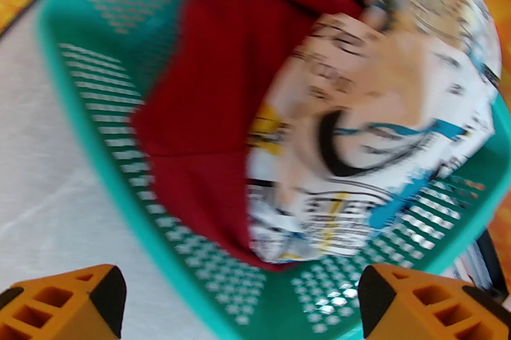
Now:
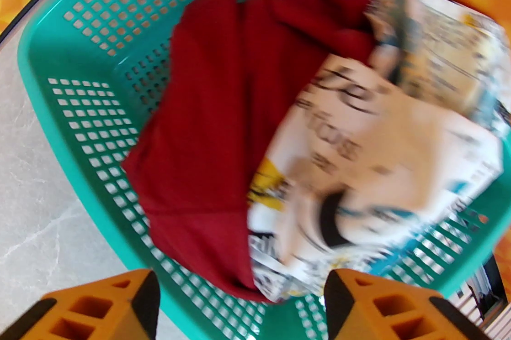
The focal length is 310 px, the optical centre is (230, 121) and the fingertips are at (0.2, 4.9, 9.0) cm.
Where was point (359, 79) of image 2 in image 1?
[350, 30]
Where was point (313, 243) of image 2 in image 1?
[314, 170]
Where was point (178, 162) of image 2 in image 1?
[183, 110]
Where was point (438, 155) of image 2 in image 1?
[425, 75]
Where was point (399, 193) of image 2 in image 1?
[393, 112]
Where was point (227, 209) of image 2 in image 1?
[227, 150]
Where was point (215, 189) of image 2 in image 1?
[216, 132]
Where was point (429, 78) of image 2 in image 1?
[416, 31]
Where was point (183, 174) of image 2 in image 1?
[187, 120]
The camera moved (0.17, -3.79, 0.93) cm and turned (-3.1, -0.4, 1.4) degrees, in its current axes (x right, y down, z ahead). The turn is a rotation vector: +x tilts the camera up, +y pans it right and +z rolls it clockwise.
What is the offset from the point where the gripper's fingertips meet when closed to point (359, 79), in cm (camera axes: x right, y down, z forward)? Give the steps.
Same point in image 1: (350, 30)
Lens distortion: too large to triangulate
Depth ≈ 13.4 cm
Right of the camera ≈ 6.0 cm
Down from the camera ≈ -2.0 cm
From the fingertips = (right, down, depth) - fingertips = (6.0, -2.0, 13.4) - (0.2, 4.9, 9.0) = (5.8, -6.9, 4.4) cm
If I closed now, would that point be between the fingertips? no
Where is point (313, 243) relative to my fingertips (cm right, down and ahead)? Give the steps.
Same point in image 1: (314, 170)
Lens distortion: too large to triangulate
Depth ≈ 12.0 cm
Right of the camera ≈ 3.5 cm
Down from the camera ≈ 5.2 cm
From the fingertips = (right, down, depth) - fingertips = (3.5, 5.2, 12.0) - (0.2, 4.9, 9.0) = (3.3, 0.3, 3.0) cm
If I closed now, would that point be between the fingertips? no
